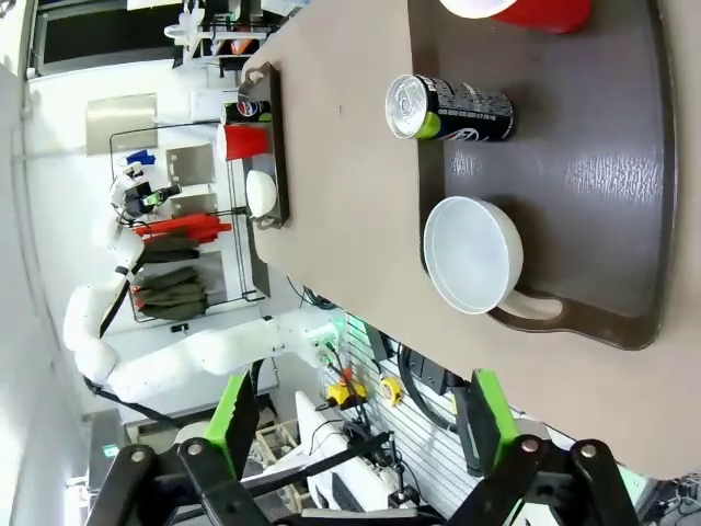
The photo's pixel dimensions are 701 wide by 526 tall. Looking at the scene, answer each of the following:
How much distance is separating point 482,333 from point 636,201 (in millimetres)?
238

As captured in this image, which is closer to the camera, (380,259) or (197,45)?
(380,259)

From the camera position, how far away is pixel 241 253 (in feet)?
14.37

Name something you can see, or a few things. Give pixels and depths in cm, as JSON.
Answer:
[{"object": "tray", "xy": [613, 197], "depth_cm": 26.7}]

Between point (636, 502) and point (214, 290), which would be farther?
point (214, 290)

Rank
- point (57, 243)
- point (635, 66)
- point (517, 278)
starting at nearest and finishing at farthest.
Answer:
1. point (635, 66)
2. point (517, 278)
3. point (57, 243)

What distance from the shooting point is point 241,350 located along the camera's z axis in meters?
1.03

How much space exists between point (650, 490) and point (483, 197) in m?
0.45

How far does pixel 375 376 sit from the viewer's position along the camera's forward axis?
0.99 metres

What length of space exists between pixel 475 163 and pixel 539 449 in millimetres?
352

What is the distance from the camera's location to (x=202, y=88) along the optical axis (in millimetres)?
3577

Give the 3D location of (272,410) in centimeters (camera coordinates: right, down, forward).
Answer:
(-98.5, 171.8, 467.6)

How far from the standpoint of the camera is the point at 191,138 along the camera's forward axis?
372.5cm

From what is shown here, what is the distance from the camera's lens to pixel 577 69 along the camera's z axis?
0.26 m

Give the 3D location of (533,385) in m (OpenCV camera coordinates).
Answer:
(0.193, 0.120, 0.379)

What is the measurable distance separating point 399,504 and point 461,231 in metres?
0.77

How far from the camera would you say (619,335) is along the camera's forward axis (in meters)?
0.27

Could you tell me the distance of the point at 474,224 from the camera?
40.7 centimetres
